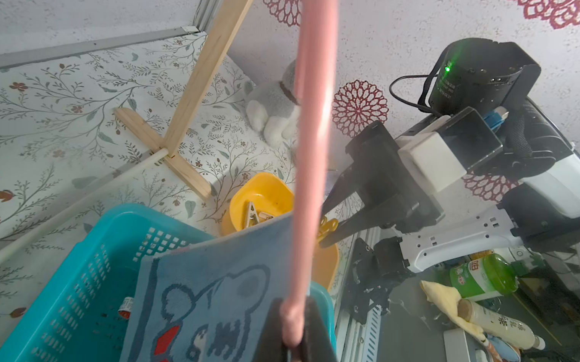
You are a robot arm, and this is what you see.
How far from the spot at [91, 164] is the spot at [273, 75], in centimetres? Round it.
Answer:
55 centimetres
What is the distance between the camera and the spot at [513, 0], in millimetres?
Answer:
508 millimetres
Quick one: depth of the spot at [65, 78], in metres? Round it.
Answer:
0.45 metres
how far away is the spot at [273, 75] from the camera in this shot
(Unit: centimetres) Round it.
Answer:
80 centimetres
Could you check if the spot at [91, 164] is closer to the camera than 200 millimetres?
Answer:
No
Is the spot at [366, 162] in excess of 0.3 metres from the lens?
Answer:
No
